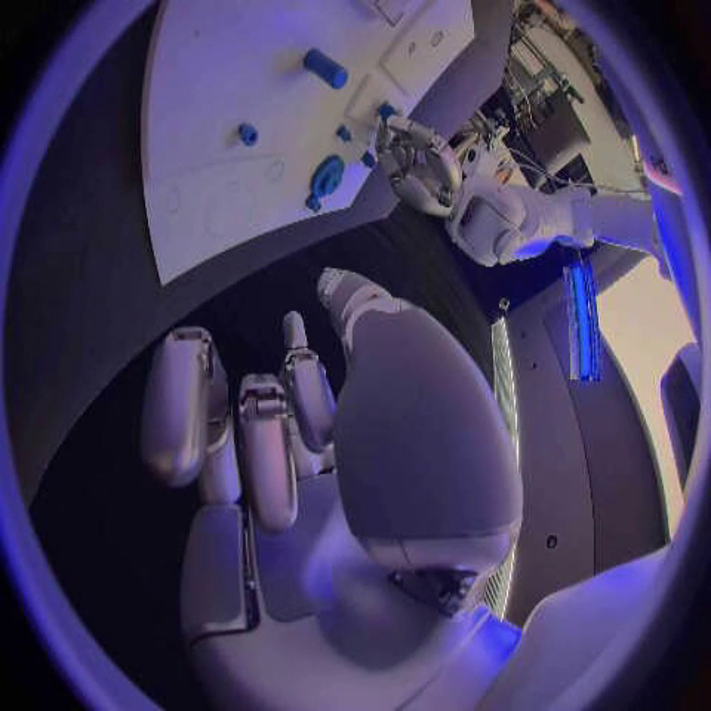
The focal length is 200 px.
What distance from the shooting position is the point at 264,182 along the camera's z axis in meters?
0.183

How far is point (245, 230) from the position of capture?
217 millimetres

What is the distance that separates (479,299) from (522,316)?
28.22 inches

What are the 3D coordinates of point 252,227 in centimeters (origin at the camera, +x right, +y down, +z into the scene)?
(-12.6, -13.3, 22.5)

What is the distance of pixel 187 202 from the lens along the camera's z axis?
0.121 metres

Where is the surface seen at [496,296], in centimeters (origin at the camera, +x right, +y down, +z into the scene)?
(221.6, -69.6, 249.5)

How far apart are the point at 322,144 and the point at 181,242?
0.187m

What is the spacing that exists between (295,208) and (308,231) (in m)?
0.117

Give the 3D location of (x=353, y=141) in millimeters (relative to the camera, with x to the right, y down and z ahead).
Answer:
(6, -252, 233)

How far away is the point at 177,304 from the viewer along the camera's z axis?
0.206m

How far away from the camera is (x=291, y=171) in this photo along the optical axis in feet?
0.655

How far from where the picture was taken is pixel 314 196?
0.268m

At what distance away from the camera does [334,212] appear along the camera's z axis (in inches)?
15.93

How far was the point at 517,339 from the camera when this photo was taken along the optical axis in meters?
2.128

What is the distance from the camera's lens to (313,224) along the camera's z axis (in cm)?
37.9

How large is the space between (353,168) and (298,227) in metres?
0.132

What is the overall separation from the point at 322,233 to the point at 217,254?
293 millimetres

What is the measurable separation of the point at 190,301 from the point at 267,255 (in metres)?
0.149
